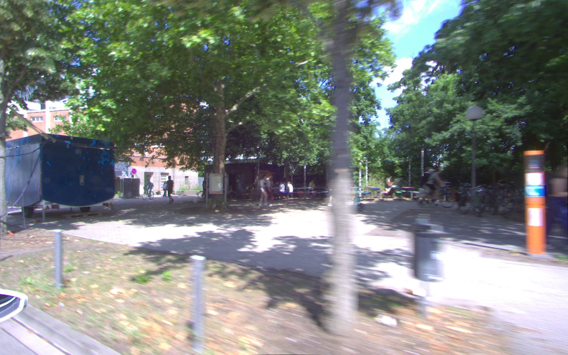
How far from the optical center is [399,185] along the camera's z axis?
23564 mm

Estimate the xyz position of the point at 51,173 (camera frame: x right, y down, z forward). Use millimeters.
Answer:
(-8286, -320, 10350)

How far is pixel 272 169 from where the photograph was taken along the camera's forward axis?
29.1 metres

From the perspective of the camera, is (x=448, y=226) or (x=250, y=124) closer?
(x=448, y=226)

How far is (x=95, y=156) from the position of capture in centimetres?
1159

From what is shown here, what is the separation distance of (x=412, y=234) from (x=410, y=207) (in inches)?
299

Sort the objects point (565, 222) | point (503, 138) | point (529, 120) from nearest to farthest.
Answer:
point (565, 222) < point (529, 120) < point (503, 138)

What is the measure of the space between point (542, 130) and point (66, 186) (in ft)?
75.7

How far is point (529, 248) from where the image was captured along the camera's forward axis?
18.9 feet

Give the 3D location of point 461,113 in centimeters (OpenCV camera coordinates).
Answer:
(1183, -449, 1940)

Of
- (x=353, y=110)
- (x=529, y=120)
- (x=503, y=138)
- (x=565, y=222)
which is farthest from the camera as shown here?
(x=503, y=138)

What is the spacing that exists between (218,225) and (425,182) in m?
10.2

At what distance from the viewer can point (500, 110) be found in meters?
17.3

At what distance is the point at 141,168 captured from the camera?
31.5 m

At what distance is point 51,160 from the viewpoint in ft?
34.0

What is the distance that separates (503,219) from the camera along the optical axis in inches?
385

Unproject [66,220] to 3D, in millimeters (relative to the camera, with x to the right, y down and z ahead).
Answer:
(-7717, 1286, 10276)

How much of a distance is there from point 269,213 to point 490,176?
2041 centimetres

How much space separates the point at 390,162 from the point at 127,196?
2405 centimetres

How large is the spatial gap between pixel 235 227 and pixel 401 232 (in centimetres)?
456

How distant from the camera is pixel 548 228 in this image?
18.6ft
